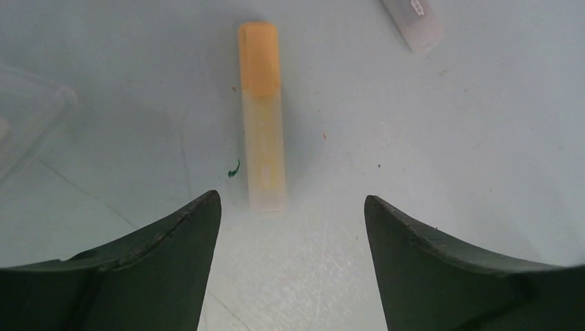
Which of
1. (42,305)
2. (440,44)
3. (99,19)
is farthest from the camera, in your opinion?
(440,44)

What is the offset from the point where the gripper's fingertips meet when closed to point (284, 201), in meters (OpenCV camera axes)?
(-0.005, 0.005, 0.043)

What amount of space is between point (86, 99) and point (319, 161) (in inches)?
5.70

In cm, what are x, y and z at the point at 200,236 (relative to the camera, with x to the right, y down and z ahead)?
(-3.7, 2.8, 11.9)

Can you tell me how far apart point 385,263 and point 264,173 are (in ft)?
0.294

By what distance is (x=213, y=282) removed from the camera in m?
0.192

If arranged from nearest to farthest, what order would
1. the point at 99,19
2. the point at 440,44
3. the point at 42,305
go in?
the point at 42,305, the point at 99,19, the point at 440,44

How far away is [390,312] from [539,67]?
0.219 m

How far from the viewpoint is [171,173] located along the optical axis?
7.19 inches

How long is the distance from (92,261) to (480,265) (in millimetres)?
88

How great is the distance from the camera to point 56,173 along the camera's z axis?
0.567ft

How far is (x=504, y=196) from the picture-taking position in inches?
8.66

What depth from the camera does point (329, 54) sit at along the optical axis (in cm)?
19.1

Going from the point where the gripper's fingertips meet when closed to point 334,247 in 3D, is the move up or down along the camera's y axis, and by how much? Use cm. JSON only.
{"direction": "down", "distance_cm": 3.7}

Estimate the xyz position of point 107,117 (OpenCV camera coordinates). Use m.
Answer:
(-0.111, -0.029, 0.175)

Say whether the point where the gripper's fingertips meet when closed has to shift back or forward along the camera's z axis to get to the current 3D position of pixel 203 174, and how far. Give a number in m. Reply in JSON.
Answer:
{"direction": "forward", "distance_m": 0.036}

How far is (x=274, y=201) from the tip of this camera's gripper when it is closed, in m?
0.037

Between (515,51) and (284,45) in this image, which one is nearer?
(284,45)

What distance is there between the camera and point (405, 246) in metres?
0.095

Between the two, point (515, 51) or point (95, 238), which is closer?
point (95, 238)

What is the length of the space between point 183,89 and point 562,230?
29.8 centimetres

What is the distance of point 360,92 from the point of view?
19.7 cm

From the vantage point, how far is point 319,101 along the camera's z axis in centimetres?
19.3

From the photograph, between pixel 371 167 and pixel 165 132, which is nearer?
pixel 165 132

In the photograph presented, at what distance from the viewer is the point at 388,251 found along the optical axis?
11.2 centimetres

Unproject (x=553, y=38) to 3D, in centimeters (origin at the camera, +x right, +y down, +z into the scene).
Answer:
(19.0, -9.3, 21.5)

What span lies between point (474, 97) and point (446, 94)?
0.074 feet
